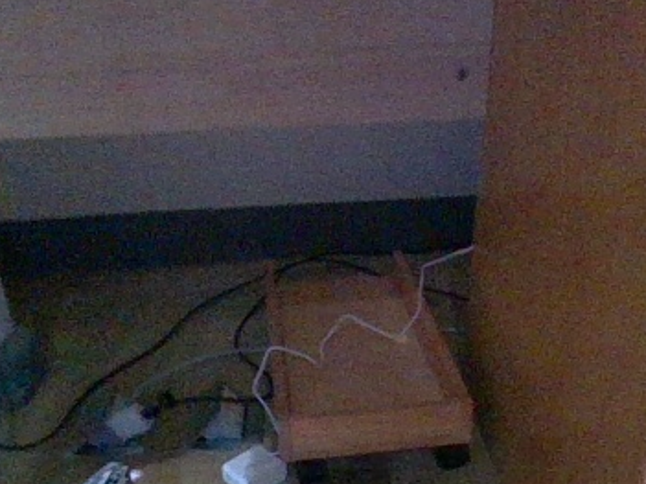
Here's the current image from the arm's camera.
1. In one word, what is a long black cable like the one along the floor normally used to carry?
Electricity
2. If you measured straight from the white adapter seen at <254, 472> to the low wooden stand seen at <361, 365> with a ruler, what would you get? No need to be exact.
21 cm
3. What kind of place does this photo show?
It shows a dim spot on an indoor floor, beside wooden furniture or panels.
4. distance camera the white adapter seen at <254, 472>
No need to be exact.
92 cm
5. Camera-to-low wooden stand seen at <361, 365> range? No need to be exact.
102 cm
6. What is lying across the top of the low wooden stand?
A thin white cable
